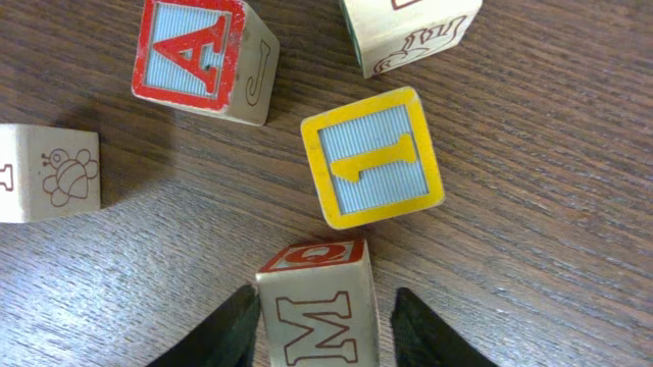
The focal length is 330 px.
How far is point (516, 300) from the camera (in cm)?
10.8
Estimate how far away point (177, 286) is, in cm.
12.7
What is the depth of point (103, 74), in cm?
12.7
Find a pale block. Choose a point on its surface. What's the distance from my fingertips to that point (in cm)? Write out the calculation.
Where the fingertips would meet: at (322, 304), depth ≈ 9.5 cm
Pale block: at (48, 154), depth ≈ 10.7 cm
Ahead = object depth - fingertip depth = 10.7 - 9.5 = 1.2 cm
Right of the fingertips ≈ -8.9 cm
Down from the fingertips ≈ -4.4 cm
Total distance = √(ahead² + right² + down²) = √(1.2² + (-8.9)² + (-4.4)²) = 10.0 cm
